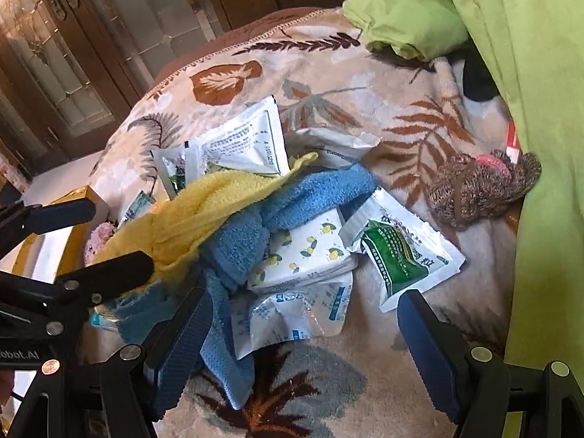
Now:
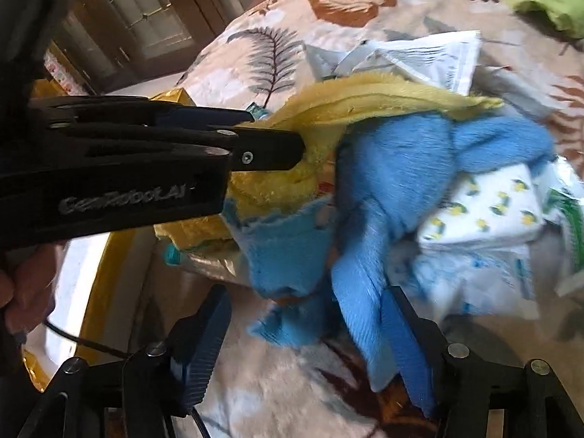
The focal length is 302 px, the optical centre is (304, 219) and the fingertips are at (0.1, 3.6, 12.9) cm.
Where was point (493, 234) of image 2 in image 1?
[303, 273]
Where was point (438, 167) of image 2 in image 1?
[253, 237]
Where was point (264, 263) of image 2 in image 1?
[128, 332]
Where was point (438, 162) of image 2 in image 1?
[252, 234]
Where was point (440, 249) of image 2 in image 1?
[267, 291]
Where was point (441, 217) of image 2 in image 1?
[263, 267]
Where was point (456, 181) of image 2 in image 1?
[275, 237]
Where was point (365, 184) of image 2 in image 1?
[204, 259]
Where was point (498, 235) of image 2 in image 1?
[308, 272]
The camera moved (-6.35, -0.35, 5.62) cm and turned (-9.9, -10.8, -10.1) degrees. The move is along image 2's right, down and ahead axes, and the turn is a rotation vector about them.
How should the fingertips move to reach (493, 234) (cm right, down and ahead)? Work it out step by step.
Match in image 1: (303, 273)
Lens distortion: too large to triangulate
Depth ~ 13.1 cm
Right of the camera ~ 9.5 cm
Down from the camera ~ 0.8 cm
From the fingertips = (right, down, depth) - fingertips = (9.5, 0.8, 13.1) - (0.1, 3.6, 12.9) = (9.4, -2.8, 0.2) cm
Between the fingers? no
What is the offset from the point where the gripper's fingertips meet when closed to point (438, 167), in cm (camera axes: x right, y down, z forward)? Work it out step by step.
Match in image 1: (253, 237)
Lens distortion: too large to triangulate
Depth ~ 12.6 cm
Right of the camera ~ 6.1 cm
Down from the camera ~ -2.4 cm
From the fingertips = (right, down, depth) - fingertips = (6.1, -2.4, 12.6) - (0.1, 3.6, 12.9) = (6.0, -6.0, -0.3) cm
Between the fingers? no
